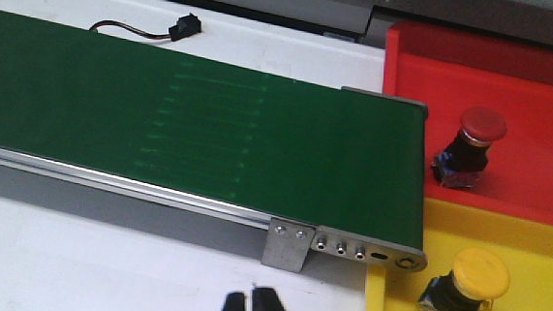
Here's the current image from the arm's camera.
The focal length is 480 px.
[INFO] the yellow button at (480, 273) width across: 36 millimetres
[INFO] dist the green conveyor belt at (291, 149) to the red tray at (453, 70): 295 millimetres
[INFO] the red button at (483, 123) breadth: 36 millimetres
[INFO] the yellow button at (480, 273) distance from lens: 318 millimetres
